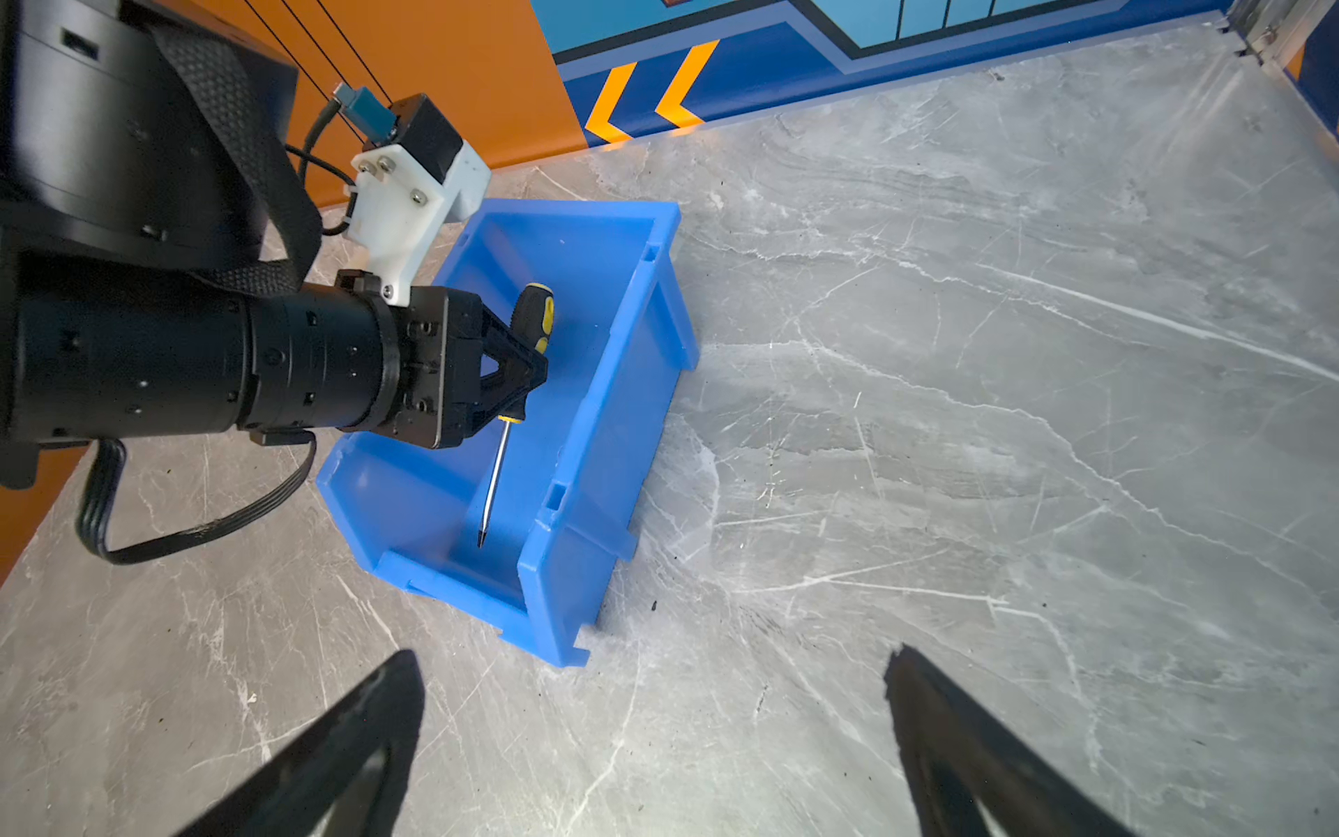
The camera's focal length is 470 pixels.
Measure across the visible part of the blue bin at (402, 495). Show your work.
Real span: about 24.8 cm
Edges: (437, 599), (633, 203)
Apparent span = sqrt((633 - 437)^2 + (599 - 203)^2) = 442 px
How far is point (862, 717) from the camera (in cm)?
23.9
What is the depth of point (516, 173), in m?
0.54
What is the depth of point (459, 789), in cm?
27.8
